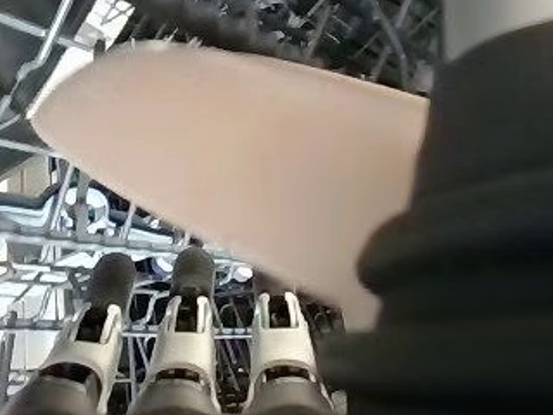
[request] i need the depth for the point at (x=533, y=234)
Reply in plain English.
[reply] As far as I can tell, the point at (x=533, y=234) is 5.4 centimeters from the camera.
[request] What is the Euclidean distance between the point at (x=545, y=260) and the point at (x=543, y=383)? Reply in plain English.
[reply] The point at (x=543, y=383) lies at a distance from the point at (x=545, y=260) of about 1.1 centimeters.
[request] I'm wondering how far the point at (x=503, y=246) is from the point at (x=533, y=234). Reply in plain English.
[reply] A string stretched from the point at (x=533, y=234) to the point at (x=503, y=246) would measure 0.3 centimeters.
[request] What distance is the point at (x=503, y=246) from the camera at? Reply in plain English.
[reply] Seen from the camera, the point at (x=503, y=246) lies at a depth of 5.5 centimeters.
